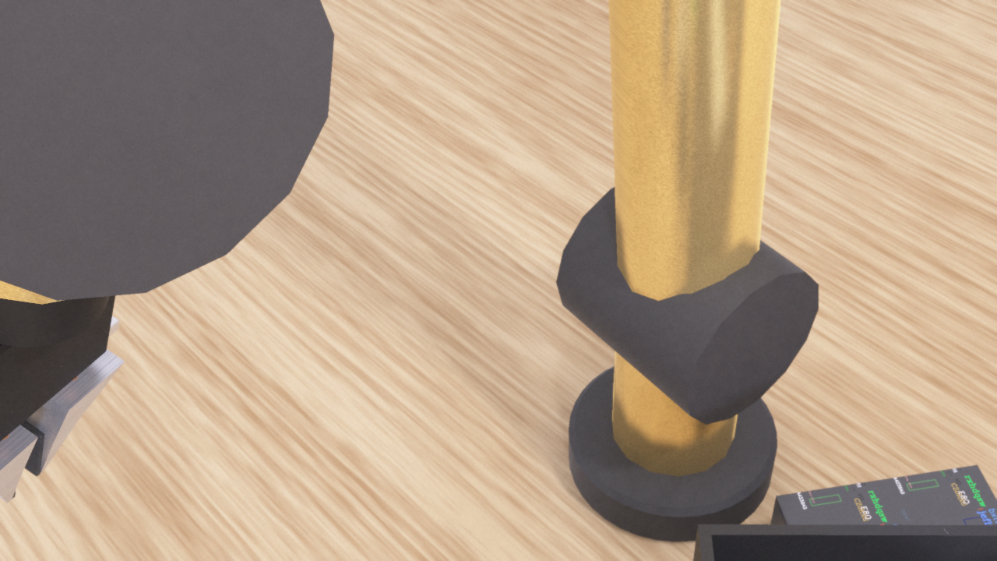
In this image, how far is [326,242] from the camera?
0.999m

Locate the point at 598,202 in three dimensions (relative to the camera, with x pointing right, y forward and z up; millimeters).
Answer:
(58, 709, 45)

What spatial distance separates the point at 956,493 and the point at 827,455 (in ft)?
0.384

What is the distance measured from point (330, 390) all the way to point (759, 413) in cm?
30.5

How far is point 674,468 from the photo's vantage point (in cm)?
76.8

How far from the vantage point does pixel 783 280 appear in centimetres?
65.9

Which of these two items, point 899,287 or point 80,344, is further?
point 899,287

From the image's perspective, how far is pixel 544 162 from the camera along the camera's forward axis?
1.065 meters

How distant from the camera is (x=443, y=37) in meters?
1.217

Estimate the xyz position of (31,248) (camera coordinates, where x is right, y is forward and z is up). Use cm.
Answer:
(-10.9, 28.4, 0.7)

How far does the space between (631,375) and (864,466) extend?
0.199m

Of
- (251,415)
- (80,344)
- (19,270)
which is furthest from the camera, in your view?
(251,415)

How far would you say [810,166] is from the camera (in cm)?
104.8

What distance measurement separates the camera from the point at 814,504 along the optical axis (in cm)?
71.5

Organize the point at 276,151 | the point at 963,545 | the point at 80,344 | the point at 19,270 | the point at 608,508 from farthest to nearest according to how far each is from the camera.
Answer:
the point at 608,508
the point at 963,545
the point at 80,344
the point at 276,151
the point at 19,270

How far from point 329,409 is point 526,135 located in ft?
1.146

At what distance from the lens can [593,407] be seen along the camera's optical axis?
0.816 m

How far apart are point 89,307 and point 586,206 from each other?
676mm

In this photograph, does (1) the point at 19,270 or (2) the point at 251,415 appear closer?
(1) the point at 19,270

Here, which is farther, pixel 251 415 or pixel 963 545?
pixel 251 415

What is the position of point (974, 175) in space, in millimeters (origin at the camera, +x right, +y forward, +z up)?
(404, 1030, 89)

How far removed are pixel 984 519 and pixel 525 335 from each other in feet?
1.150

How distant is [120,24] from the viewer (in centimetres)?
26.7
